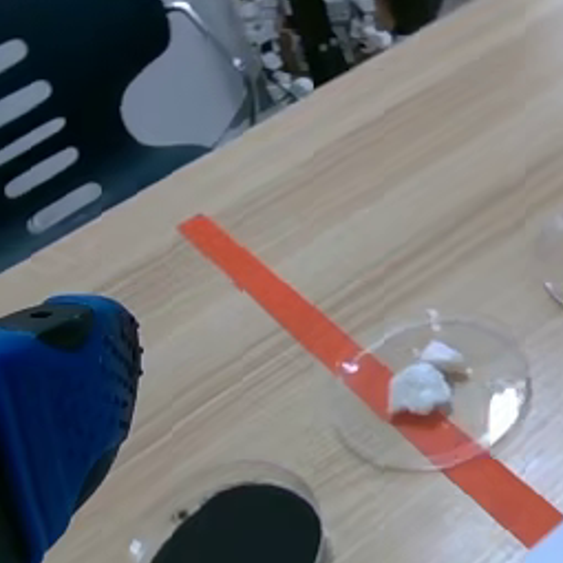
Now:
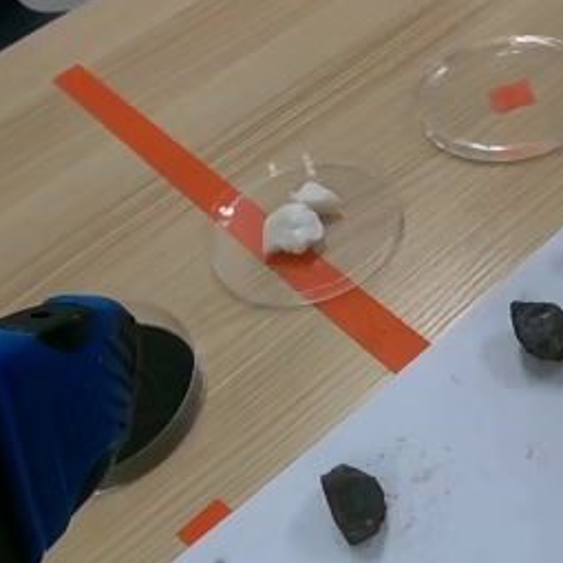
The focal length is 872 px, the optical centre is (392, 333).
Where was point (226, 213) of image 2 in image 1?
[349, 369]
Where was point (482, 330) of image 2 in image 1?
out of view
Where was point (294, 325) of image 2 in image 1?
[422, 491]
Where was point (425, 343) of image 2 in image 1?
[560, 516]
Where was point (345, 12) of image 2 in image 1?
[462, 165]
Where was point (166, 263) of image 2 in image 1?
[290, 419]
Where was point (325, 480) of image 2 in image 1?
out of view
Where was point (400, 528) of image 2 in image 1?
out of view
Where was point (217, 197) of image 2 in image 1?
[340, 353]
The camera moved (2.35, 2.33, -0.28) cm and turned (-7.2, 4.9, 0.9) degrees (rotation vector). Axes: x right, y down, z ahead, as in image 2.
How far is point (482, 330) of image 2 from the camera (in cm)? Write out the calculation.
Match in image 1: out of view, so can't triangulate
Depth by eye ~ 34.8 cm
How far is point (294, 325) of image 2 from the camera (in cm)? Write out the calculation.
Match in image 1: (422, 491)
Lens distortion: small
Corrected for the turn = (422, 491) rotated by (7.2, -4.9, -0.9) degrees = (349, 380)
Parallax in x = 349 - 294 = 55 px
Pixels from centre = 349 - 392 = -43 px
Depth = (focal length * move right - pixels from centre * move ahead) / parallax = (872 * 2.35 - (-43) * (-0.28)) / 55 = (2049.2 - 12.04) / 55 = 2037.16 / 55 = 37.0 cm
